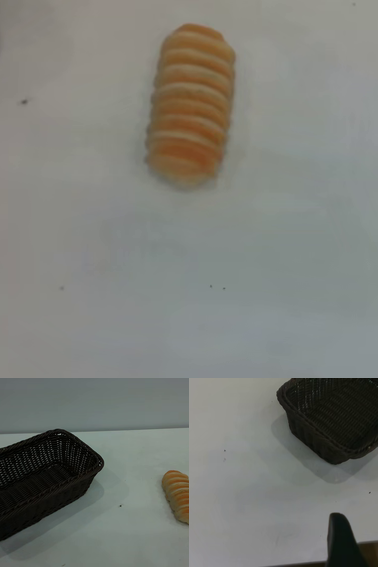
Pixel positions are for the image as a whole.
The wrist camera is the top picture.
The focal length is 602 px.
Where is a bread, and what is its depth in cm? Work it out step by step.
Location: (191, 105)
Opposite edges: (151, 100), (231, 112)
Size in the image = √((231 − 151)² + (112 − 100)²) = 81 px
Real size ≈ 6.4 cm
Depth = focal length × real size ÷ size in the image = 602 × 6.4 ÷ 81 = 47.6 cm
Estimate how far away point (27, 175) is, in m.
0.479
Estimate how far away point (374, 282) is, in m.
0.456
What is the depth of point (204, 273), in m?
0.451
